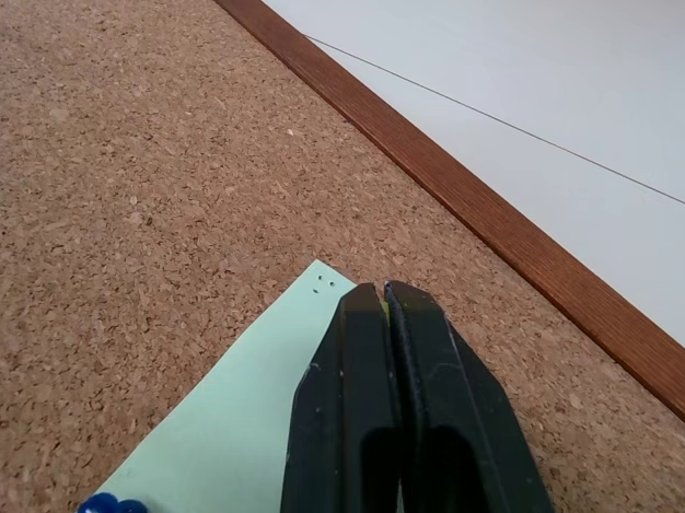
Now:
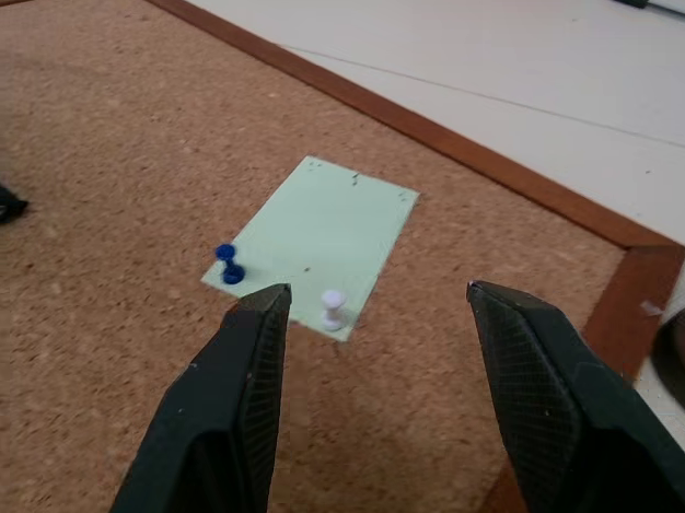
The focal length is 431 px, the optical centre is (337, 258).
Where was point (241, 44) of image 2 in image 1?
[270, 39]
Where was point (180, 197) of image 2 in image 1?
[92, 317]
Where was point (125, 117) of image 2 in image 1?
[65, 143]
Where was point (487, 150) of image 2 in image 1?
[608, 291]
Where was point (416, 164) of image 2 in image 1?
[489, 301]
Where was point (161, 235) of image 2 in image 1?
[32, 400]
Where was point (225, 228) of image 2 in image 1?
[146, 400]
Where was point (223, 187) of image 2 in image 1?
[167, 306]
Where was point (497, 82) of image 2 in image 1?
[622, 145]
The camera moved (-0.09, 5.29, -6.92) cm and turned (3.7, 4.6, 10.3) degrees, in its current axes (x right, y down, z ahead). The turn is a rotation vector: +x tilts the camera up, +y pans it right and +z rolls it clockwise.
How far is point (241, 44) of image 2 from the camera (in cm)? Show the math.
In image 1: (270, 39)
Lens distortion: small
Corrected for the turn = (270, 39) rotated by (-3.7, -4.6, -10.3) degrees = (201, 87)
Parallax in y = 87 - 44 = 43 px
Pixels from centre = 87 - 258 = -171 px
Depth = (focal length × move down - pixels from centre × move ahead) / parallax = (431 × 5.29 - (-171) × (-6.92)) / 43 = (2279.99 - 1183.32) / 43 = 1096.67 / 43 = 25.5 cm
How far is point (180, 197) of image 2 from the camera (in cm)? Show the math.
In image 1: (92, 317)
Lens distortion: small
Corrected for the turn = (92, 317) rotated by (-3.7, -4.6, -10.3) degrees = (58, 398)
Parallax in y = 398 - 197 = 201 px
Pixels from centre = 398 - 258 = 140 px
Depth = (focal length × move down - pixels from centre × move ahead) / parallax = (431 × 5.29 - 140 × (-6.92)) / 201 = (2279.99 - (-968.8)) / 201 = 3248.79 / 201 = 16.2 cm
